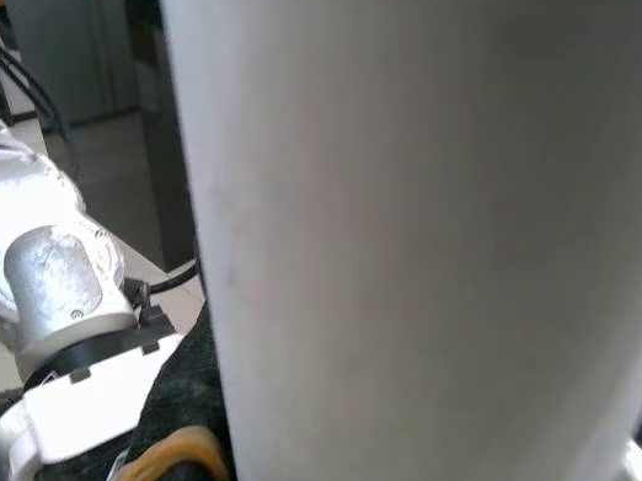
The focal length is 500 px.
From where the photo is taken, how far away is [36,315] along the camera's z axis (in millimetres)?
231

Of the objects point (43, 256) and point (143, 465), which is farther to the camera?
point (43, 256)

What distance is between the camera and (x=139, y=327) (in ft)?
0.839

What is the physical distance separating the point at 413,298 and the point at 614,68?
1.03 inches

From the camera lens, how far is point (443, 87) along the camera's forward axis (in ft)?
0.134

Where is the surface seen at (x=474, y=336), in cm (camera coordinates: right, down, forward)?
(1.5, 0.9, 4.9)

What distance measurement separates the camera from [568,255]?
46mm

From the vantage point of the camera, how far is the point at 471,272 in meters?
0.046

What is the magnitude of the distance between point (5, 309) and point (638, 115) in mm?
268

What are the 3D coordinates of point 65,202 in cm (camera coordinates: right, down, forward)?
(-14.6, -2.2, 28.2)

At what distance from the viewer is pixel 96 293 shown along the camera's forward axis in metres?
0.242

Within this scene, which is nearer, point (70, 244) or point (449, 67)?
point (449, 67)

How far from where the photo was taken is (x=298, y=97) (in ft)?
0.149

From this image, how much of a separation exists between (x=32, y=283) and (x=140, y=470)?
0.211 metres

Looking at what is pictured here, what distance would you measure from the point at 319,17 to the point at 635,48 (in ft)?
0.085

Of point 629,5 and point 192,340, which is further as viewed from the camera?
point 192,340

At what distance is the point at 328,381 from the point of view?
54 millimetres
